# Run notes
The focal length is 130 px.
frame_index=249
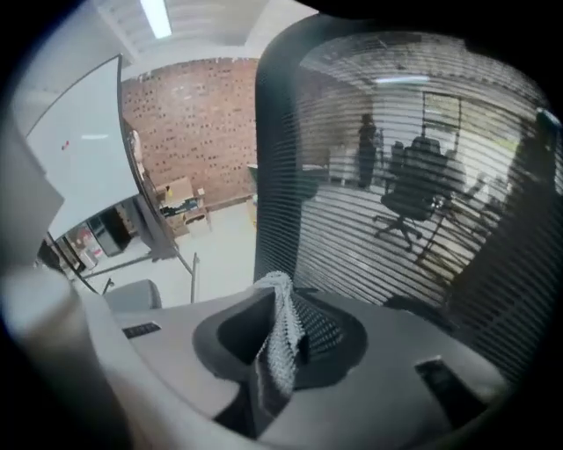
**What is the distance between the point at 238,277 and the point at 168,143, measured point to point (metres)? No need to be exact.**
2.0

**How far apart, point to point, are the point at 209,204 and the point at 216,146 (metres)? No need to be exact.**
0.9

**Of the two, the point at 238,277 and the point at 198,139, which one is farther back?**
point at 198,139

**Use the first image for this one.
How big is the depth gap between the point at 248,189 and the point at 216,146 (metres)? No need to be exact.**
0.5

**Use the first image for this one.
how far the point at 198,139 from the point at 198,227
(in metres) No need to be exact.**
1.2

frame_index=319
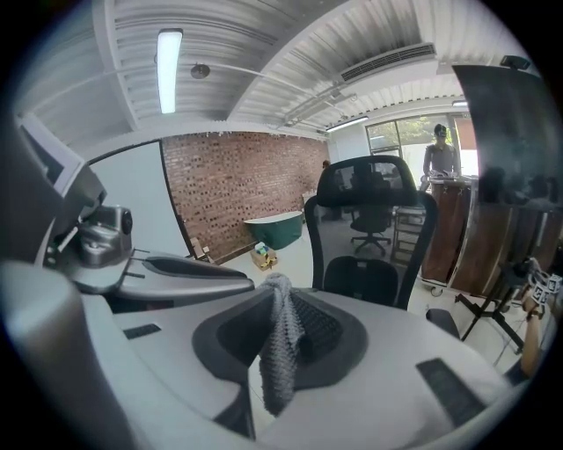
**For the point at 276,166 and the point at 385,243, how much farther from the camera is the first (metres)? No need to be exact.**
2.5

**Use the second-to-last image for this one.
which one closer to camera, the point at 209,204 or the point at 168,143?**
point at 168,143

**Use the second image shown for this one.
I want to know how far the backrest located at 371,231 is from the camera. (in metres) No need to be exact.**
0.4

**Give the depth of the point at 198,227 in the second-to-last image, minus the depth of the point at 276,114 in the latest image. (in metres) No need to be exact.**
-1.0

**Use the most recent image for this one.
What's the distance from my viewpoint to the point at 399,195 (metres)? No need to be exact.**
0.3

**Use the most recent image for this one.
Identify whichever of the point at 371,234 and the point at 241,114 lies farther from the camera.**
point at 241,114

